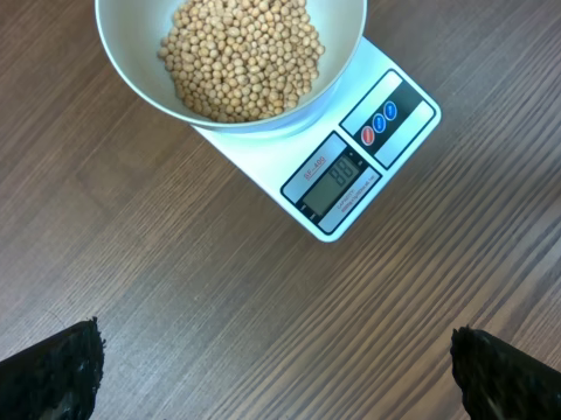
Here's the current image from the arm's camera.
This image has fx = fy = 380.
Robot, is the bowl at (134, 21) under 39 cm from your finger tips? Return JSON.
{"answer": true}
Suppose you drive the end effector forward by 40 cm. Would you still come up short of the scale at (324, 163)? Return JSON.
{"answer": false}
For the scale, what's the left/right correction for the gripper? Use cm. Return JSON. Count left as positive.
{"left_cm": -3.0}
